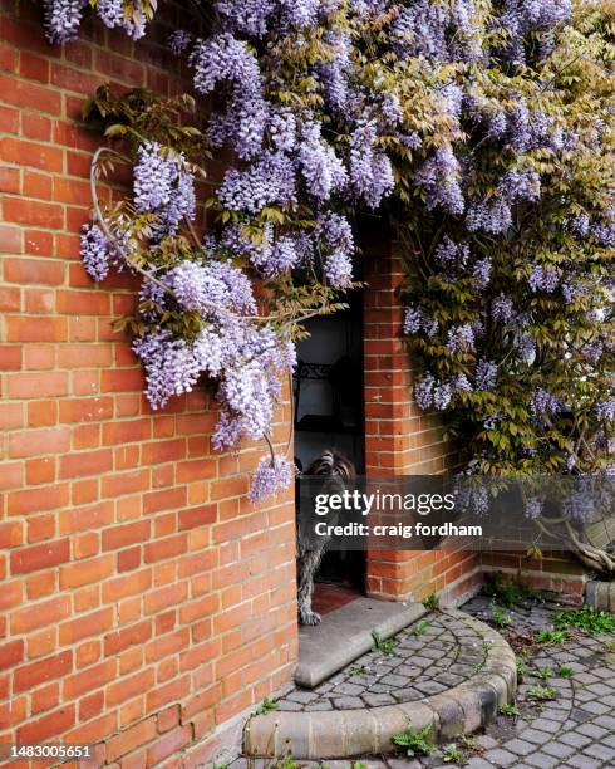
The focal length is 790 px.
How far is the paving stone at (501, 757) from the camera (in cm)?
364.5
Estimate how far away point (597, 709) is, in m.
4.191
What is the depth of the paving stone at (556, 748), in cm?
374.8
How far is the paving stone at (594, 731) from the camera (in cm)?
393.9
